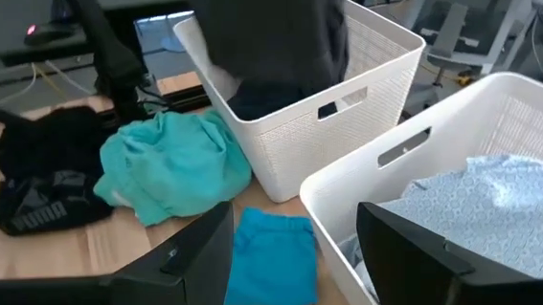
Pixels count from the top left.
A string stretched from point (401, 189) to point (128, 51) would measure 0.595 meters.
A string stretched from point (246, 7) to point (111, 210) would measure 0.415 meters.
A string stretched from point (280, 209) to point (82, 13) would measure 0.510 meters.
